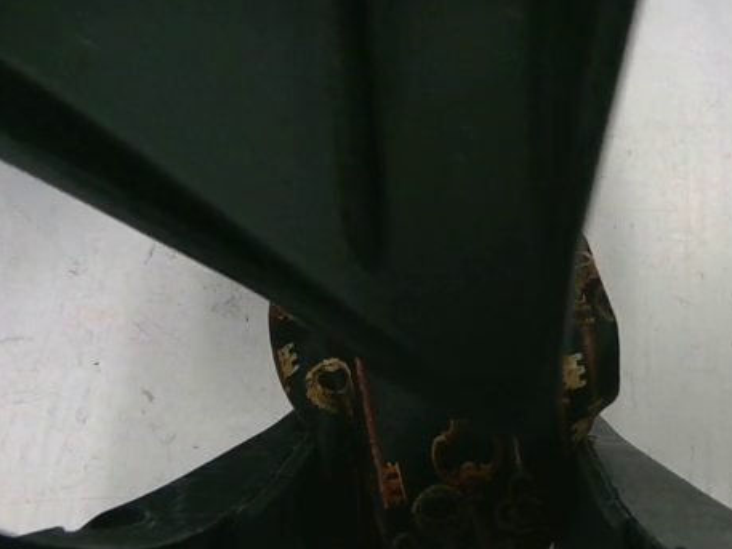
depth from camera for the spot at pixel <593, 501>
85 mm.

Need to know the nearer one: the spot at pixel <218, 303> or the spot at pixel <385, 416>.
The spot at pixel <385, 416>.

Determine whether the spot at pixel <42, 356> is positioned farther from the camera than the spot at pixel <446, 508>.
Yes.

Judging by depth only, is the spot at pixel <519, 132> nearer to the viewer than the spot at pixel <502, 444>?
Yes.

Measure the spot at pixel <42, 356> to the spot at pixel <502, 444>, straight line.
130 mm.

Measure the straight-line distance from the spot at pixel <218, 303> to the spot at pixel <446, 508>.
96 mm.

